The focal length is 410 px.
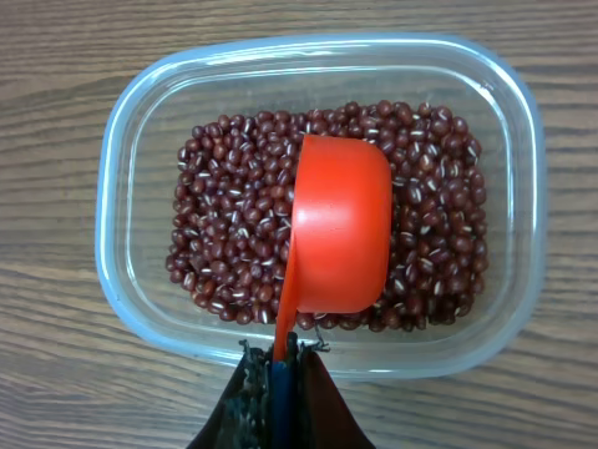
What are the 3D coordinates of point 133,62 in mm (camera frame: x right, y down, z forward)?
(-100, -98, 242)

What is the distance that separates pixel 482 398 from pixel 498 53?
0.17m

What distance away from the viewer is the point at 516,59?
7.86 inches

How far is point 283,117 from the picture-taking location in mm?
181

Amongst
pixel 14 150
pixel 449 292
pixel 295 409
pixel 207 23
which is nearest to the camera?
pixel 295 409

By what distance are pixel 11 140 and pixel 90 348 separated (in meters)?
0.14

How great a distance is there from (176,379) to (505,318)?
173 mm

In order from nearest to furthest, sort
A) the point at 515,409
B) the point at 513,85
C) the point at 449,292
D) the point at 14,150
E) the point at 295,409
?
1. the point at 295,409
2. the point at 513,85
3. the point at 449,292
4. the point at 515,409
5. the point at 14,150

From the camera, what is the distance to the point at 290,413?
7.3 cm

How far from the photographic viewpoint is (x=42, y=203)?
24.7 centimetres

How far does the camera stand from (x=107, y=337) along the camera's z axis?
232mm

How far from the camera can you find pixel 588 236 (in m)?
0.19

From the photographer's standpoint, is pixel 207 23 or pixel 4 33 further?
pixel 4 33

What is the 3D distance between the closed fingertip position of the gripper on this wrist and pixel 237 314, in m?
0.07

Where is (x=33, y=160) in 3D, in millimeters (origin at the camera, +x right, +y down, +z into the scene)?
(-168, -40, 251)

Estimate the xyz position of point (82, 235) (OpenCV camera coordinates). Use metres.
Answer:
(-0.130, 0.006, 0.240)

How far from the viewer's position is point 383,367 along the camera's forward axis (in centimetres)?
13.4

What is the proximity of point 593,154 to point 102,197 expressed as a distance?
21.8 centimetres

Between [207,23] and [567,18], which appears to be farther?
[207,23]

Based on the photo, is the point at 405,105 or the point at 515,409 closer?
the point at 405,105

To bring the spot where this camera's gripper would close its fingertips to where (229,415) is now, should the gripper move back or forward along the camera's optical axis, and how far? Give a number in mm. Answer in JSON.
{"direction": "back", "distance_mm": 33}

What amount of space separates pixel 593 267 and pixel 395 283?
10.5 cm

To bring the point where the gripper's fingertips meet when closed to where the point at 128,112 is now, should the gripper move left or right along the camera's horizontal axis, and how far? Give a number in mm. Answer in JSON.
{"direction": "left", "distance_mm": 65}

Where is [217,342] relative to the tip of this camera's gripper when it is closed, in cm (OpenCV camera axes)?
(-2.8, 0.9, 5.3)

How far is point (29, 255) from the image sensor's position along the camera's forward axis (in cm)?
24.7

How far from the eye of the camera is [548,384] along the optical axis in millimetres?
187

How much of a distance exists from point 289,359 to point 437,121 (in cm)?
11.8
